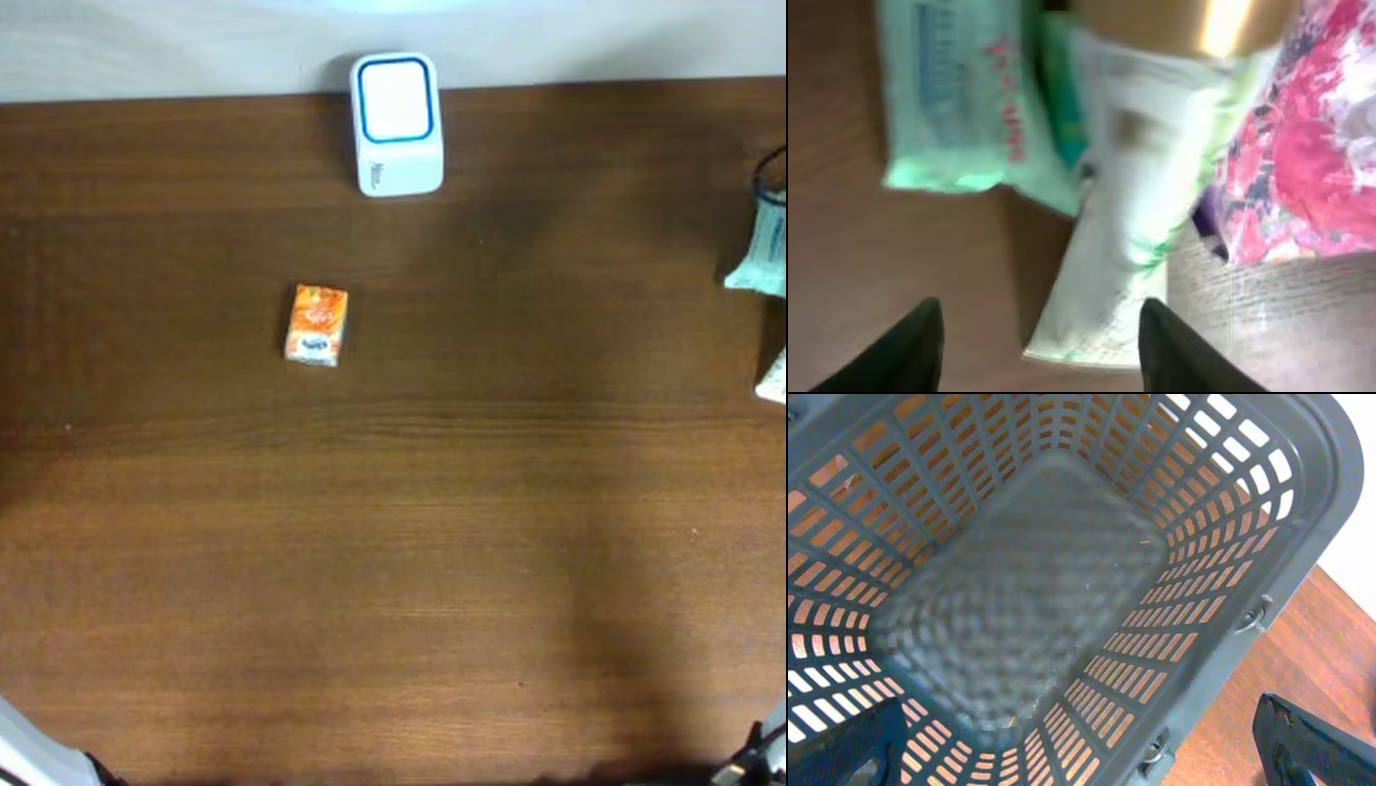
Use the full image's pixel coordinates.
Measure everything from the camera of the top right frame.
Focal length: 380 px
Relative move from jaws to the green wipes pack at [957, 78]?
Roughly 0.025 metres to the left, 0.051 metres up and 0.050 metres forward.
